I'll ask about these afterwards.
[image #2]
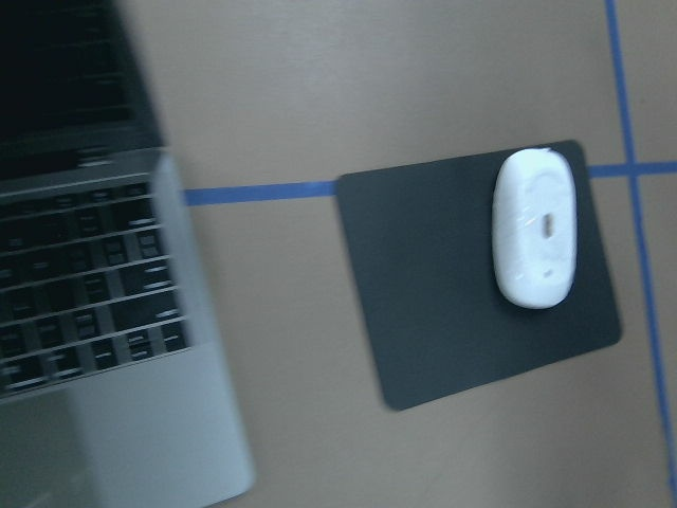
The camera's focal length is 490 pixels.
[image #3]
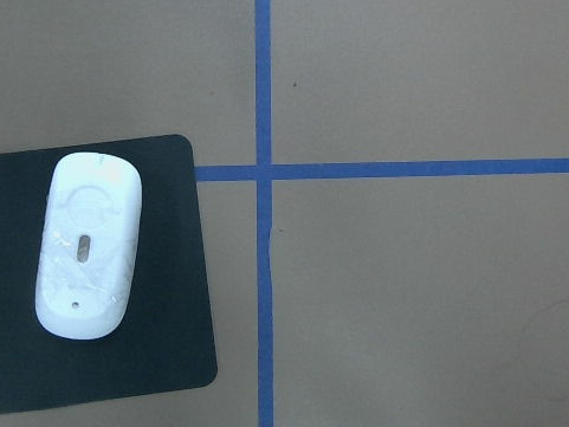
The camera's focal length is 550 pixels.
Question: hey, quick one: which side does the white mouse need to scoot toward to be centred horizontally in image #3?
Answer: Right

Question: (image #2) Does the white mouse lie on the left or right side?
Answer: Right

